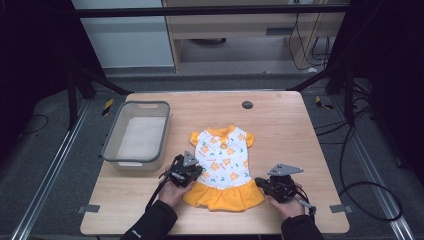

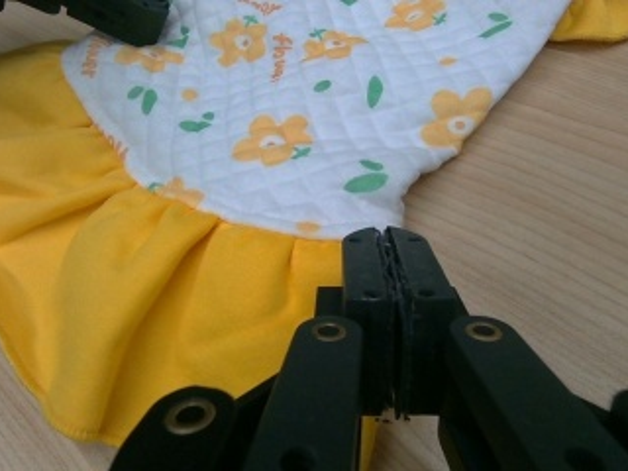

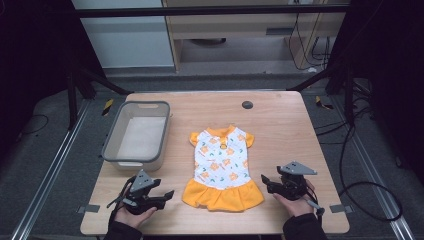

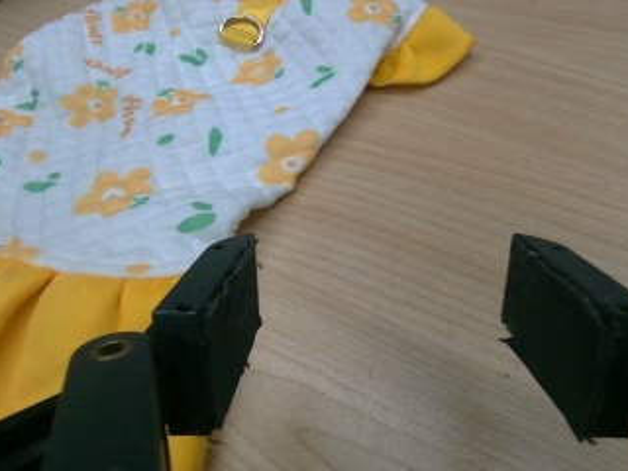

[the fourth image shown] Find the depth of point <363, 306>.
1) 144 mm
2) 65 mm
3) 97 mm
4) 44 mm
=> 1
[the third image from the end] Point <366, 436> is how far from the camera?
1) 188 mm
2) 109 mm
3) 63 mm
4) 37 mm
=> 2
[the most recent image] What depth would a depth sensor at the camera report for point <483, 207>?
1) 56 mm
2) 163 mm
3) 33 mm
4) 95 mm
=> 2
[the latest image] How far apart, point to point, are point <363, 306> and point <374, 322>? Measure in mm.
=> 7 mm
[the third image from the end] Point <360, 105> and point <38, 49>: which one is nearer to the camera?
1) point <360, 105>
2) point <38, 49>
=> 1
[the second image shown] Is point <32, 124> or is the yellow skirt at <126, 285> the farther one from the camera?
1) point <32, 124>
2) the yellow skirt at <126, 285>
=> 1
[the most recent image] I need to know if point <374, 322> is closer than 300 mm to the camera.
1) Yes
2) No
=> 1
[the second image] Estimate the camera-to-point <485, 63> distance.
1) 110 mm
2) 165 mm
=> 2
